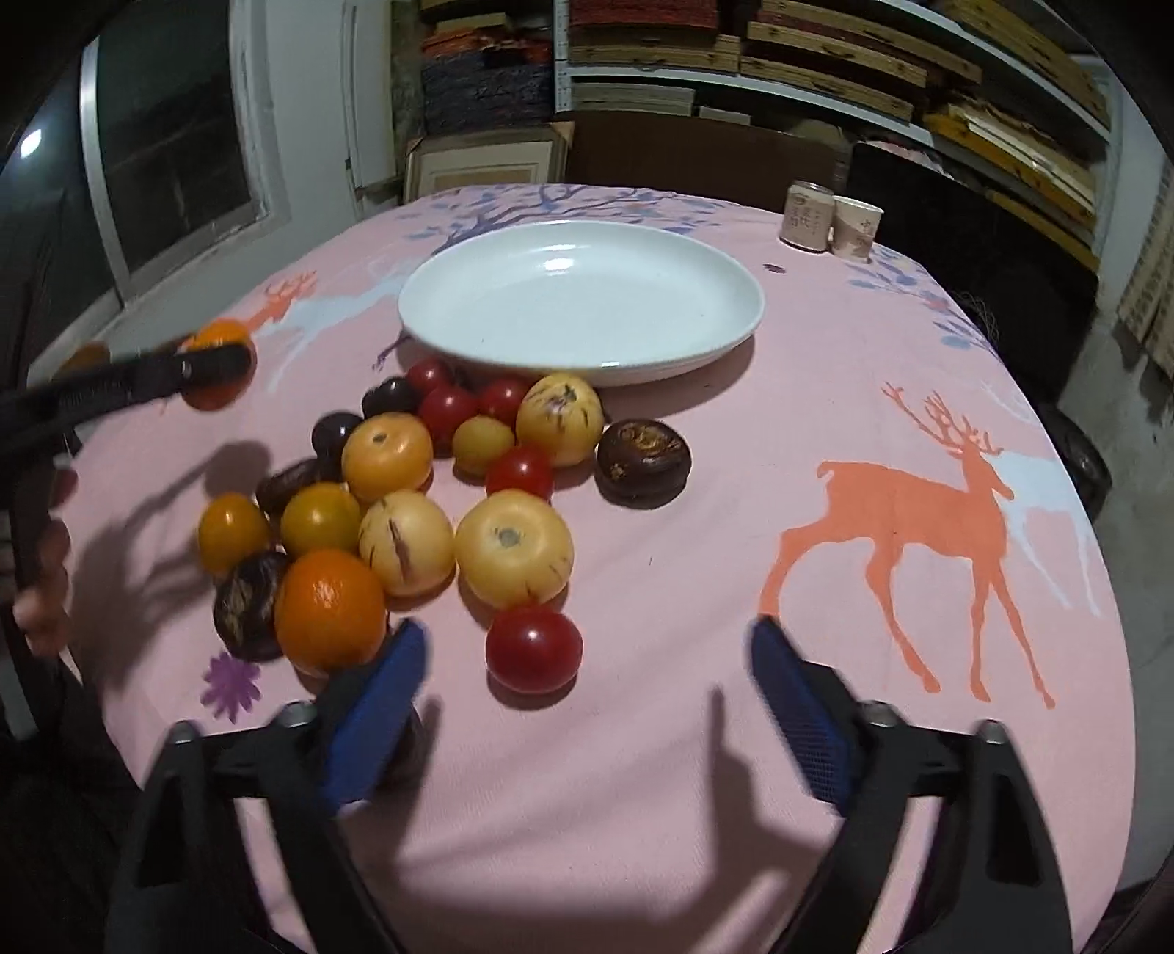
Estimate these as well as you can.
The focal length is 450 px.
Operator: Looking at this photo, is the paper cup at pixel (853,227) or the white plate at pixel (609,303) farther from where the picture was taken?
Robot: the paper cup
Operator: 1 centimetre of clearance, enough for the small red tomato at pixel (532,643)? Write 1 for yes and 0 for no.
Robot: 0
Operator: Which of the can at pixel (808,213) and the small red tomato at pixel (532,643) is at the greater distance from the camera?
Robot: the can
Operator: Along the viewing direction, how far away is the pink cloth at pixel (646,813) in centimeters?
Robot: 11.4 centimetres
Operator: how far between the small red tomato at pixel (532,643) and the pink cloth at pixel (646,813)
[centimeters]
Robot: 6.5 centimetres
